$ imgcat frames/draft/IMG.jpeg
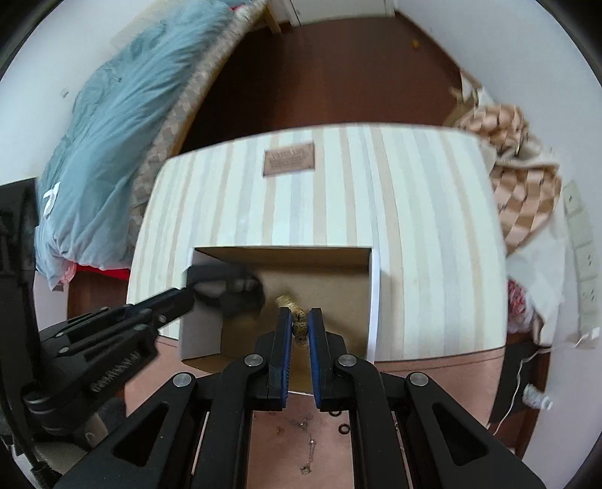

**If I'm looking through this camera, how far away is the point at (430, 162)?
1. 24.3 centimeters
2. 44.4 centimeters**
1.

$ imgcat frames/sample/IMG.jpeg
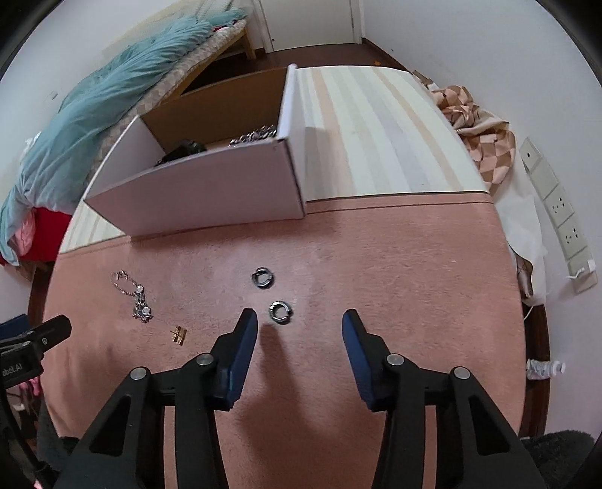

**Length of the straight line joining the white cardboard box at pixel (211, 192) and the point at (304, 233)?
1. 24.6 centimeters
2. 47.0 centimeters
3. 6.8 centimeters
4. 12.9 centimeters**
3.

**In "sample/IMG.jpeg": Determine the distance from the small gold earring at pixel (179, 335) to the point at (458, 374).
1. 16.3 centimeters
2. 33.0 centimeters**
1.

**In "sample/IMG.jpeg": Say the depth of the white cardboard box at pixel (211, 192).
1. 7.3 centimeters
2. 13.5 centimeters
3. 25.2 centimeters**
2.

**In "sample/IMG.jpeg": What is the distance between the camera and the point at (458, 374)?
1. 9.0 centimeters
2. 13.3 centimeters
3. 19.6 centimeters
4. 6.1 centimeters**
4.

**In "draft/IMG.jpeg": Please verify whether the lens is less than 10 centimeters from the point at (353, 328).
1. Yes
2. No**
2.

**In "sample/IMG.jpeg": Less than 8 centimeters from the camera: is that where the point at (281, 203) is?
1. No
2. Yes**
1.

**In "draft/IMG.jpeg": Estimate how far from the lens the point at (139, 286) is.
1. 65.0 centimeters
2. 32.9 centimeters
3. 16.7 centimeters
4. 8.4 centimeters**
2.

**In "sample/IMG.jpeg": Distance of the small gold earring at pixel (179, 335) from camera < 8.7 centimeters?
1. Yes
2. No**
2.

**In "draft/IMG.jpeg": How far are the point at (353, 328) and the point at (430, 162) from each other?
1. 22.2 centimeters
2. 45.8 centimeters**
1.

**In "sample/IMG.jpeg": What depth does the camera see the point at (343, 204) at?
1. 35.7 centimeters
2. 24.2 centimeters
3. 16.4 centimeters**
3.

